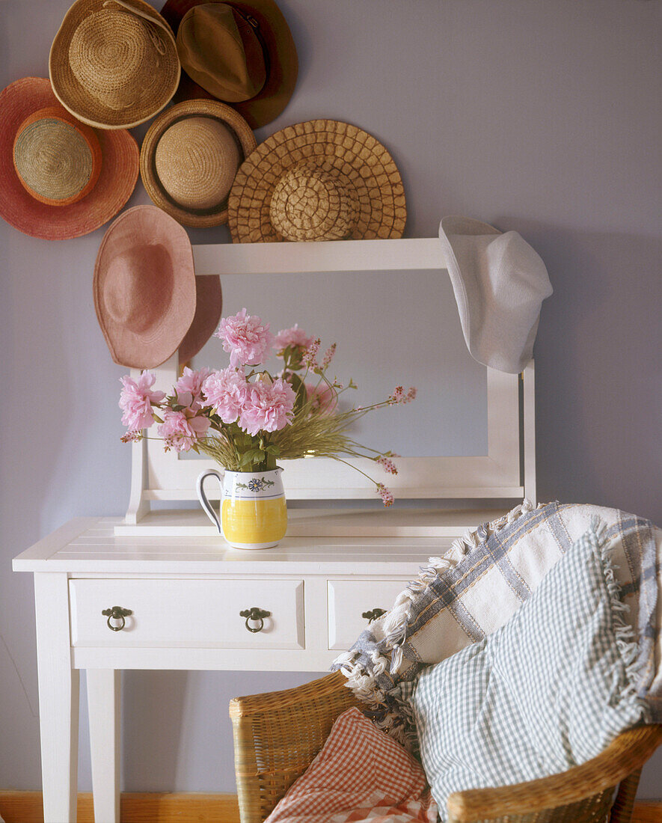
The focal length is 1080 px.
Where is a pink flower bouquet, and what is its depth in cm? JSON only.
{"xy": [257, 405], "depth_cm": 212.6}
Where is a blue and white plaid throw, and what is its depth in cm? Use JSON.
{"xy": [498, 595], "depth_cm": 198.6}
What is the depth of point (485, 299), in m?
2.288
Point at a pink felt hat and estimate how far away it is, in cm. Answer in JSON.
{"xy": [145, 286], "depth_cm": 239.0}
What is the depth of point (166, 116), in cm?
243.8
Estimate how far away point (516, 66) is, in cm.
243.6
